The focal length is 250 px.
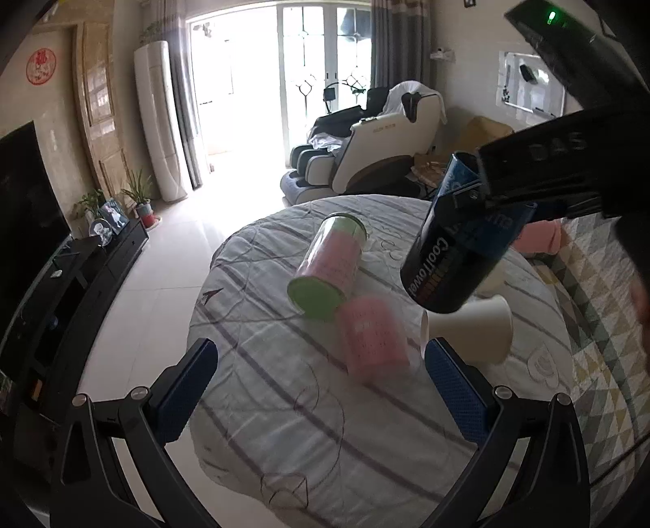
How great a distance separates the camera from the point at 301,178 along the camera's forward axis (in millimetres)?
1867

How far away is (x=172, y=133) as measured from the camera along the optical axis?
1858 mm

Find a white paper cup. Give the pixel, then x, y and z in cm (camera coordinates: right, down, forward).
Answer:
[467, 329], at (13.6, 5.7, 19.6)

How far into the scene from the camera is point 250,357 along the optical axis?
0.240m

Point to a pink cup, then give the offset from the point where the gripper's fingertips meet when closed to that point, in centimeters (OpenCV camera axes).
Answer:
[374, 337], offset (4.6, 2.4, 7.0)

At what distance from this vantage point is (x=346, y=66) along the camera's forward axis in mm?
2054

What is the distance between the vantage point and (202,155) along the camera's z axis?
7.924 ft

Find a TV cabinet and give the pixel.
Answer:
(94, 268)

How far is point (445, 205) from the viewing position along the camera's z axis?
0.424 feet

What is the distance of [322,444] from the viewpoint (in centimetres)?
17.3

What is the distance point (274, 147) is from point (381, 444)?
320.5cm

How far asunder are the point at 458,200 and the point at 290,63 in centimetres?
288.4

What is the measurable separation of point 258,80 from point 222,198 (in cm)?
156.5

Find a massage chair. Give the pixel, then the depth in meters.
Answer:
(378, 146), 1.592 meters

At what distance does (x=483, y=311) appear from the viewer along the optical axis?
19.8cm

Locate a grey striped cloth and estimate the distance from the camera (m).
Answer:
(284, 427), 0.185 m

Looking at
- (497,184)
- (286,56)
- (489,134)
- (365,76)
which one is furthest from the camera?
(365,76)

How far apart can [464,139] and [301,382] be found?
7.152 ft

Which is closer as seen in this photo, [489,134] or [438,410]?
[438,410]

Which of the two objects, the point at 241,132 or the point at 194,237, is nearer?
the point at 194,237

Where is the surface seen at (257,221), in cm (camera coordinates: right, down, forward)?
(-11.4, -8.6, 44.8)

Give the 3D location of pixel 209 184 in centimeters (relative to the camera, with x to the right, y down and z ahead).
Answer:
(-119.8, -90.8, 245.4)
